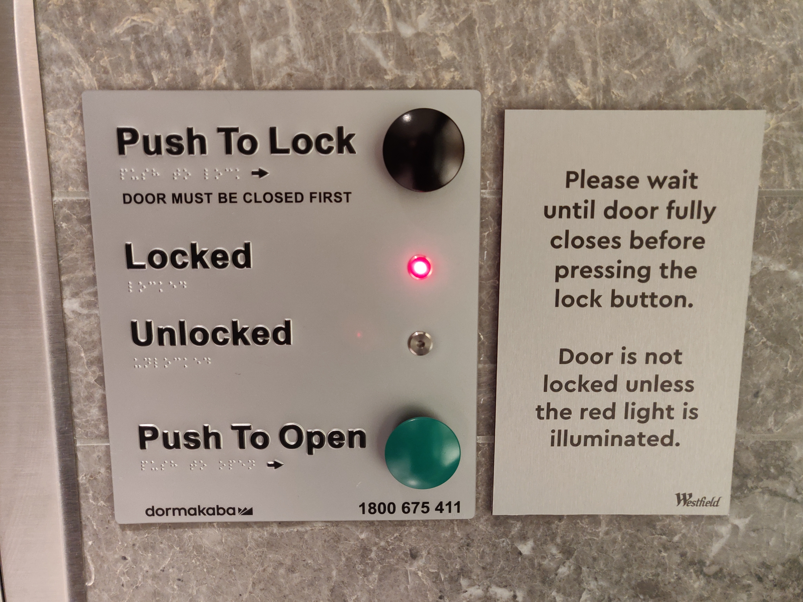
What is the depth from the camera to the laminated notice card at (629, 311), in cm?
35.1
